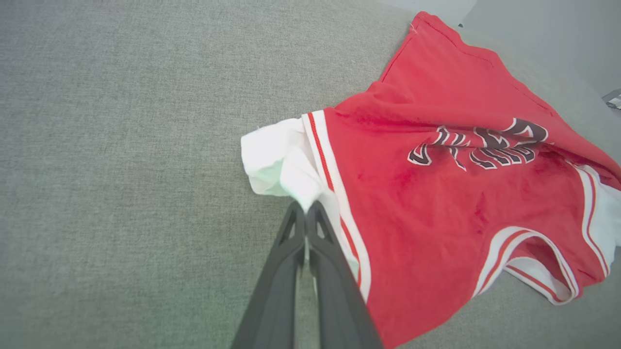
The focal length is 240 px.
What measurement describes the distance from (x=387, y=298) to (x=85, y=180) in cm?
19.2

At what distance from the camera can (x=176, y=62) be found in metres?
0.182

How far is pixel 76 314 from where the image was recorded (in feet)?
0.378

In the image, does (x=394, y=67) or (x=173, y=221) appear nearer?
(x=173, y=221)

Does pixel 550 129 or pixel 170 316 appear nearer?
pixel 170 316

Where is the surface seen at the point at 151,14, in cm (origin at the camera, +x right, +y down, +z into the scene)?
(-13.9, -13.6, 20.4)

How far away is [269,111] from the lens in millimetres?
181

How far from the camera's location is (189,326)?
0.126 metres

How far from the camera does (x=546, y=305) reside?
17.4 cm

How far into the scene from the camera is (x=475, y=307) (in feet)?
0.531

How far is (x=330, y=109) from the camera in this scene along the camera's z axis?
0.180 m

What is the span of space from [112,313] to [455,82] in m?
0.328

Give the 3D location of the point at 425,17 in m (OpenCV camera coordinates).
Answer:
(0.148, -0.192, 0.297)

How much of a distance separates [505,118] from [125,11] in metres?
0.342

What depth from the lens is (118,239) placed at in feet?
0.424

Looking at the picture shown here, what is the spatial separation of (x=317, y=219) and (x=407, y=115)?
135mm
